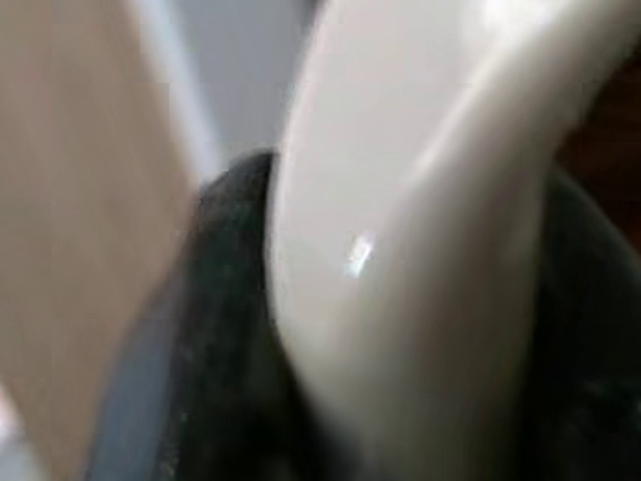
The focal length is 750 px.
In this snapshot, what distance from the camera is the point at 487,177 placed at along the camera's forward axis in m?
0.087

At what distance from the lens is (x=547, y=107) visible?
0.083 m

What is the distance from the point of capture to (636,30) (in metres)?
0.078

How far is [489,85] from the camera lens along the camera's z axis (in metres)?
0.083

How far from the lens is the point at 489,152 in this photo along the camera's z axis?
0.282 feet

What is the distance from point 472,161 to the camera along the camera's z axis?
3.42 inches
